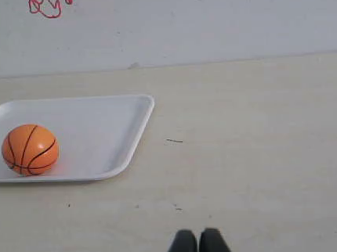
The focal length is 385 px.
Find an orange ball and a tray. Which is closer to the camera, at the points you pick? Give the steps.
Orange ball: pixel (30, 149), depth: about 42.3 cm
Tray: pixel (108, 124), depth: about 53.7 cm
Depths: 42.3 < 53.7
Answer: orange ball
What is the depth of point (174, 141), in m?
0.481
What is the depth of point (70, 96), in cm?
63.3
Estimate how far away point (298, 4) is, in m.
0.603
